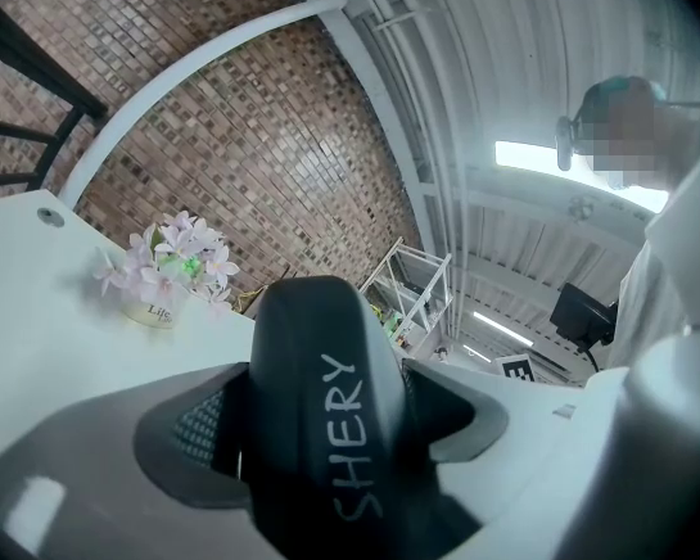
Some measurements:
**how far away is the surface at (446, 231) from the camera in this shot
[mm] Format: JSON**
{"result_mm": 2392}

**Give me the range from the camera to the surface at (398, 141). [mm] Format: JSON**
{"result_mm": 1553}

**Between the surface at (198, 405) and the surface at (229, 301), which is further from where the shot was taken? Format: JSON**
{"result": "surface at (229, 301)"}

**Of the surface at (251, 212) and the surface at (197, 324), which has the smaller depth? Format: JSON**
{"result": "surface at (197, 324)"}

